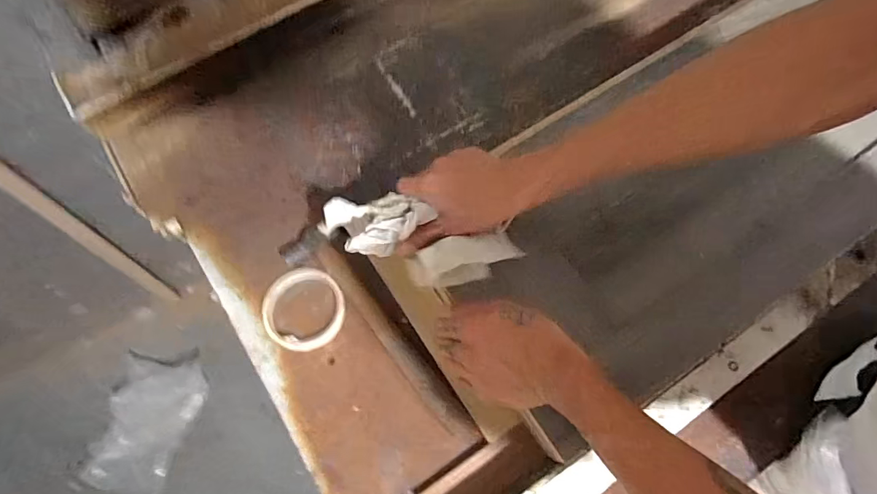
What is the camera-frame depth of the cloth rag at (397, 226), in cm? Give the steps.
Edge pixels: (329, 199), (523, 256)
Real size across the view ≈ 19.9 cm
Size in pixels = √((523 − 329)² + (256 − 199)²) = 202 px
Focal length ≈ 470 px
Depth = focal length × real size / size in pixels = 470 × 19.9 / 202 = 46.3 cm
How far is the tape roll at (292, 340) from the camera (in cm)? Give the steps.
Edge pixels: (261, 309), (345, 309)
Real size across the view ≈ 9.6 cm
Size in pixels = 345 − 261 = 84 px
Depth = focal length × real size / size in pixels = 470 × 9.6 / 84 = 53.7 cm
